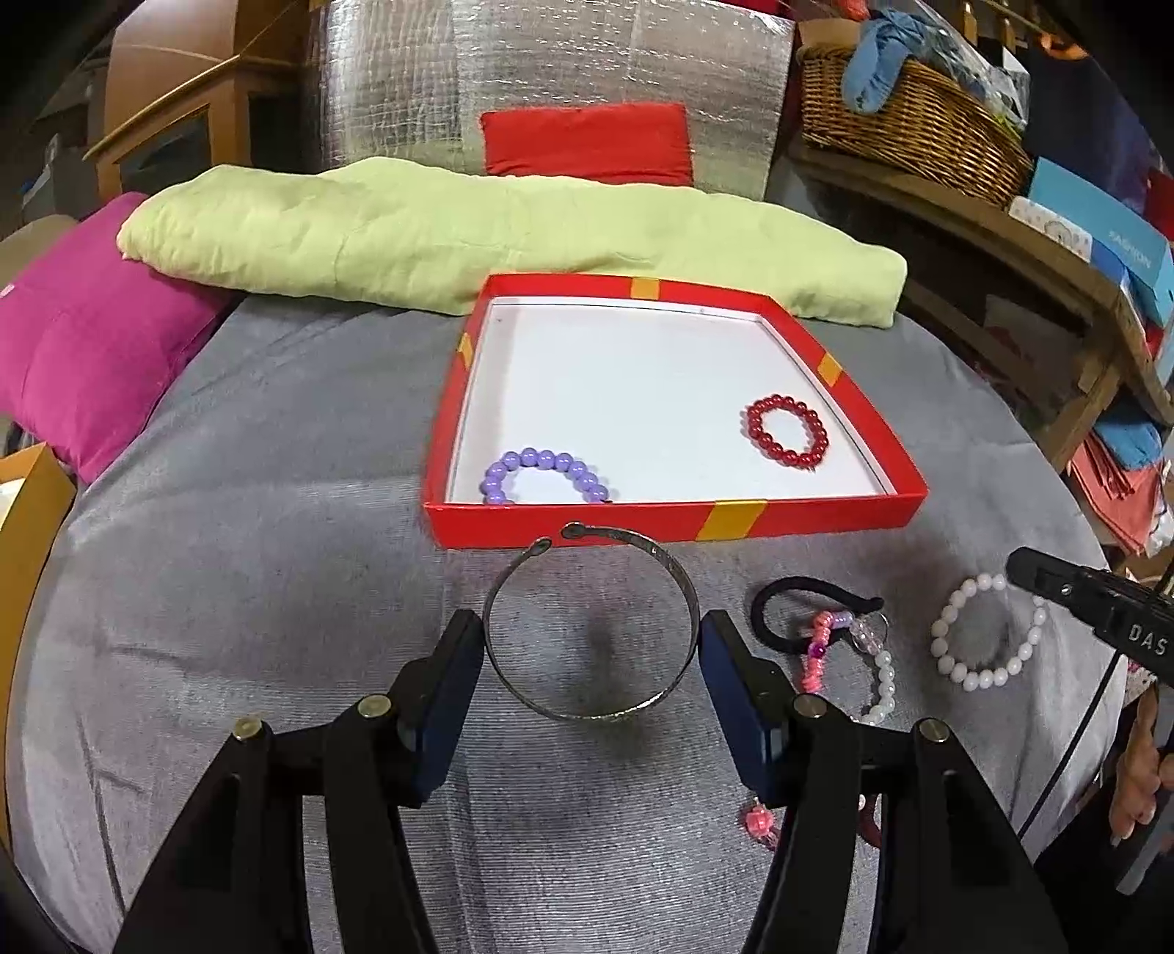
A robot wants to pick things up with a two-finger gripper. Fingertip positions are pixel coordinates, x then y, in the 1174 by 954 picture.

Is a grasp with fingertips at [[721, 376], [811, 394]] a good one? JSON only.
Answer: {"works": false, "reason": "misses"}

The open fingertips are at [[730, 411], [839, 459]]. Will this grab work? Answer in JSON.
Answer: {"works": true}

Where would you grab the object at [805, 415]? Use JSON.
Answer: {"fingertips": [[731, 408], [839, 461]]}

